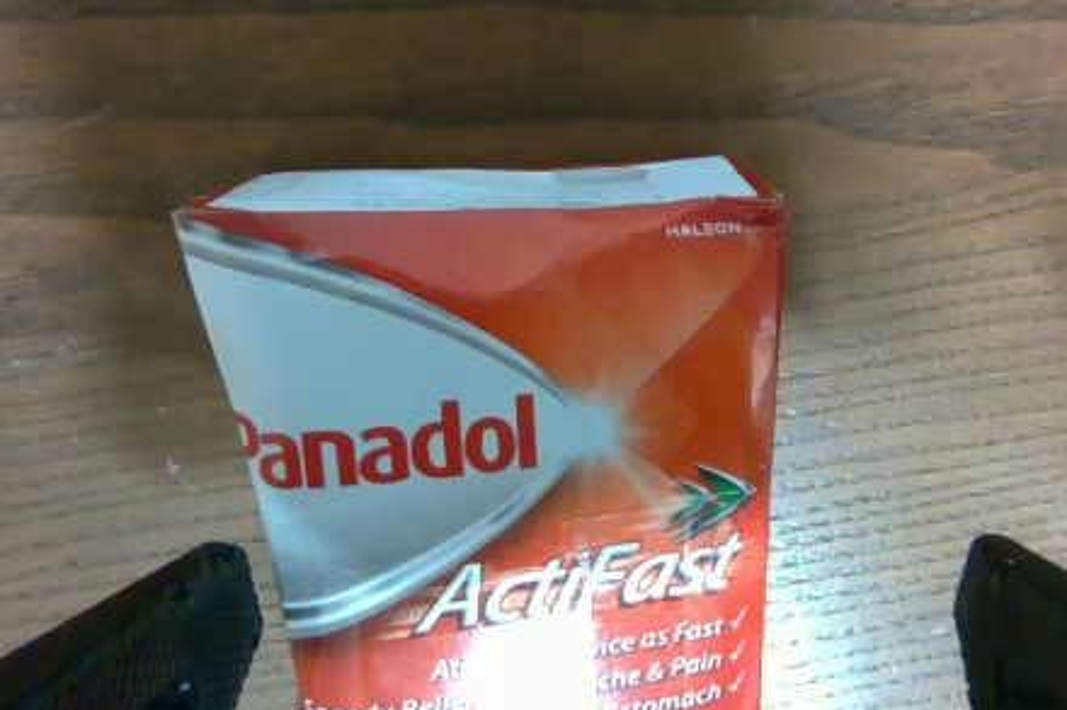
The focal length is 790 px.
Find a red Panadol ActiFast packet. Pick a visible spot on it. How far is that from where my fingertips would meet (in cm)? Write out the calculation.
Where the fingertips would meet: pixel (580, 580), depth ~ 9.5 cm
Red Panadol ActiFast packet: pixel (493, 328), depth ~ 8.8 cm
Ahead = object depth - fingertip depth = 8.8 - 9.5 = -0.7 cm
Right of the fingertips ~ -1.0 cm
Down from the fingertips ~ -3.1 cm
Total distance = sqrt(ahead**2 + right**2 + down**2) = sqrt((-0.7)**2 + (-1.0)**2 + (-3.1)**2) = 3.3 cm
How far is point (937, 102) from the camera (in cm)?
12.3
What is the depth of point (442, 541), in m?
0.09
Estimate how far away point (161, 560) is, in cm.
12.7
